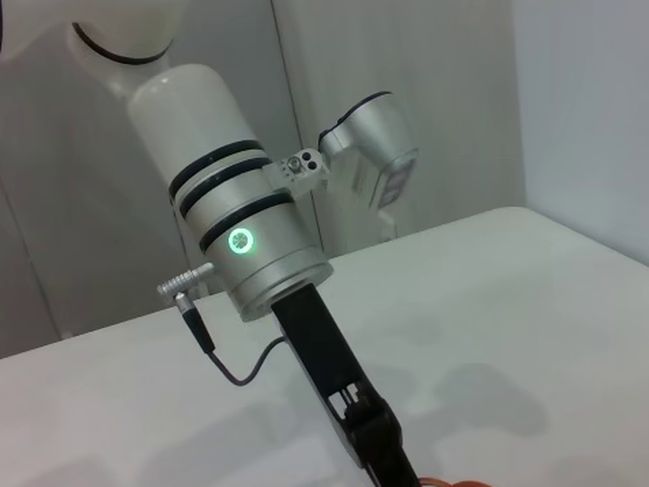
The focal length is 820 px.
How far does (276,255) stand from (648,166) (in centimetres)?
42.3

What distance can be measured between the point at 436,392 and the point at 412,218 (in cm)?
97.8

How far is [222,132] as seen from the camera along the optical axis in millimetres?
419

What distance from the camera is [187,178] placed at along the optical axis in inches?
16.22

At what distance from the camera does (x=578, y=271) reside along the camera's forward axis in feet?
2.461

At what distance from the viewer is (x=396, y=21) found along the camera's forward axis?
4.466 feet

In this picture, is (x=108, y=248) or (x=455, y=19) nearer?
(x=455, y=19)

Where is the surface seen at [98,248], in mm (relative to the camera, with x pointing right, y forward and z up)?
(-554, 2063, -12)

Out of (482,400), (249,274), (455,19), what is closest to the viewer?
(249,274)

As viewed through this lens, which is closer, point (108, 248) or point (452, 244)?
point (452, 244)

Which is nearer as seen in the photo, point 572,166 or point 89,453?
point 89,453

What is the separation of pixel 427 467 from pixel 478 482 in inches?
2.86

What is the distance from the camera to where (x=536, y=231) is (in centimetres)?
84.5

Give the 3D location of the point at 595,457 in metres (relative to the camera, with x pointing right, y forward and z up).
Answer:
(0.171, 0.515, -0.136)

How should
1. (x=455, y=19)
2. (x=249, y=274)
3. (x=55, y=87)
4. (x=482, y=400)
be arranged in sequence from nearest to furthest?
(x=249, y=274) < (x=482, y=400) < (x=455, y=19) < (x=55, y=87)

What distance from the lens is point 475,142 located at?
1.232 meters

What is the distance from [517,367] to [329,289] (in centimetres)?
23.2

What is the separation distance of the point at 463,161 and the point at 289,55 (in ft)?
2.634

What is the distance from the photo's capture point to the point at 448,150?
1.326 m

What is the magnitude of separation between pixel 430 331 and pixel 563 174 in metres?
0.244

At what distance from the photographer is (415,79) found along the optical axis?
4.457 ft

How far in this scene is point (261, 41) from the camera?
195.9 centimetres

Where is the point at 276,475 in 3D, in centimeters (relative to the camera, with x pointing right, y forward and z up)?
(-3.2, 55.0, -15.5)
